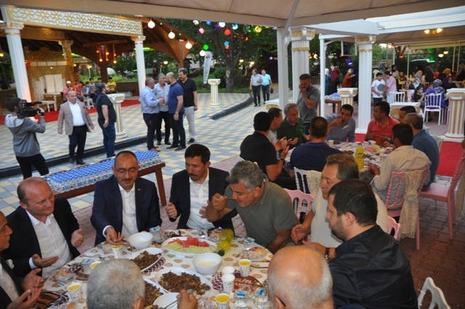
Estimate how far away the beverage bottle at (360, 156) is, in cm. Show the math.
Opposite edges: (359, 142), (359, 170)
Actual size: about 26.6 cm
Size in the image = 170 - 142 = 28 px
Focal length: about 350 px
Distance from the camera = focal length * actual size / size in the image = 350 * 26.6 / 28 = 332.5 cm
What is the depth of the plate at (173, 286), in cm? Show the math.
Opposite edges: (155, 276), (212, 286)
Actual size: about 29.9 cm
Size in the image = sqrt((212 - 155)^2 + (286 - 276)^2) = 58 px
Distance from the camera = focal length * actual size / size in the image = 350 * 29.9 / 58 = 180.4 cm
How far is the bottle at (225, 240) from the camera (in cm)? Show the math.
Opposite edges: (229, 228), (220, 255)
Actual size: about 17.7 cm
Size in the image = sqrt((229 - 220)^2 + (255 - 228)^2) = 28 px
Distance from the camera = focal length * actual size / size in the image = 350 * 17.7 / 28 = 221.2 cm
